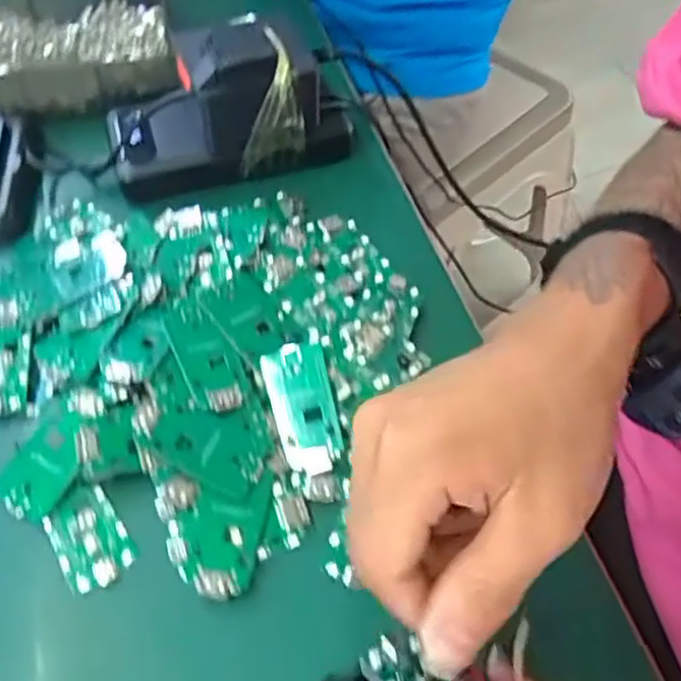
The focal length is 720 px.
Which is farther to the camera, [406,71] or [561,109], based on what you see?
[561,109]

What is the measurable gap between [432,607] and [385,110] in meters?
0.569

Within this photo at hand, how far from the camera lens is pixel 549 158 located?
3.020 feet

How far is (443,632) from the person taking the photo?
8.85 inches

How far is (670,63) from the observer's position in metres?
0.374

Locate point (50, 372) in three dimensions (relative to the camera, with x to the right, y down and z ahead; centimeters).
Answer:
(-15.2, 1.7, 37.1)

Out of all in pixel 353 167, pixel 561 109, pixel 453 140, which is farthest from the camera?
pixel 561 109

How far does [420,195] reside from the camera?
2.626 feet

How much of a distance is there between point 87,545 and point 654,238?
0.945ft

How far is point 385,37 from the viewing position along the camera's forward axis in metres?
0.655

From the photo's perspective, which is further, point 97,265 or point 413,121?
point 413,121

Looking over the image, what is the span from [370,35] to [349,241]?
0.298 meters

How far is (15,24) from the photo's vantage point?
1.750 feet

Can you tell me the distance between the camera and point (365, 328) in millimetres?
384

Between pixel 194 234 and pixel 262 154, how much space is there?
0.260 ft

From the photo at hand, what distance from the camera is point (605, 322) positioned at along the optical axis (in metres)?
0.263

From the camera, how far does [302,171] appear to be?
0.476 metres

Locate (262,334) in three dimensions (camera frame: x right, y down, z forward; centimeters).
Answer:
(-4.2, -0.3, 38.0)

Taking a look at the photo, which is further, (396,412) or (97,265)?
(97,265)

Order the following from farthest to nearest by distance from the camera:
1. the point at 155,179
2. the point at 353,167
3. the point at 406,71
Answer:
the point at 406,71 → the point at 353,167 → the point at 155,179

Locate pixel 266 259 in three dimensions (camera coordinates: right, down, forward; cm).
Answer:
(-4.3, -4.7, 41.1)

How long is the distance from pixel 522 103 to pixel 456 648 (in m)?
0.778

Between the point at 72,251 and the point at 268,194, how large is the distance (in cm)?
12.9
